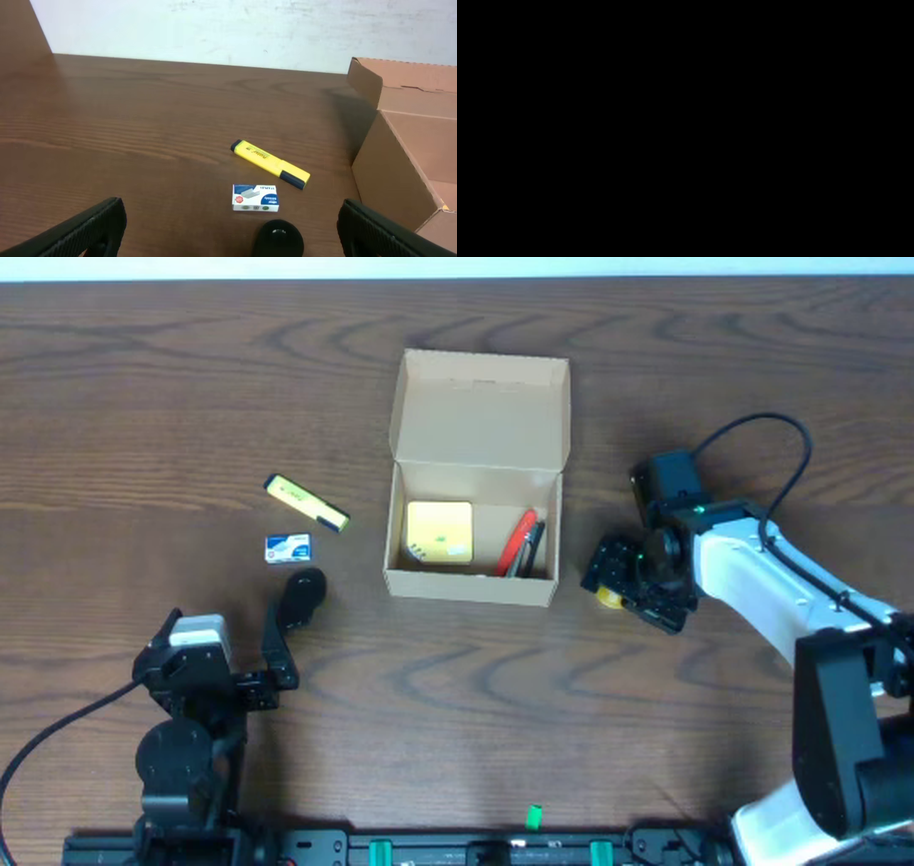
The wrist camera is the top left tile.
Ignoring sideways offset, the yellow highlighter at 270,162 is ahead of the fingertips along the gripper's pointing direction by 19.3cm.
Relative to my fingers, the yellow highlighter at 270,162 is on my right.
